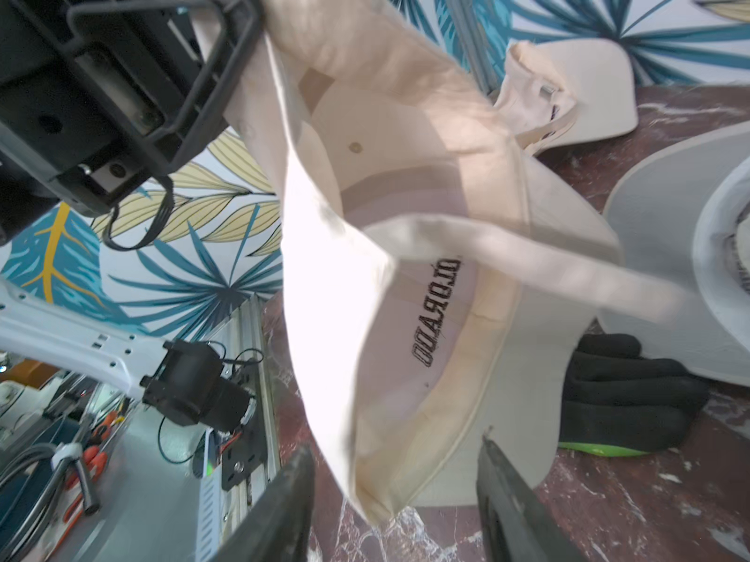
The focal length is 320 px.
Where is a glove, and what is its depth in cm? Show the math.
Pixel: (633, 401)
Opposite edges: (630, 455), (640, 345)
Apparent size = sqrt((640 - 630)^2 + (455 - 345)^2) = 110 px
Physical size ≈ 8.1 cm
Depth = focal length * physical size / apparent size = 320 * 8.1 / 110 = 23.6 cm
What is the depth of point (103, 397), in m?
0.83
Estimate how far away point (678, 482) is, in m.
0.21
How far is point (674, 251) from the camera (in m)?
0.27
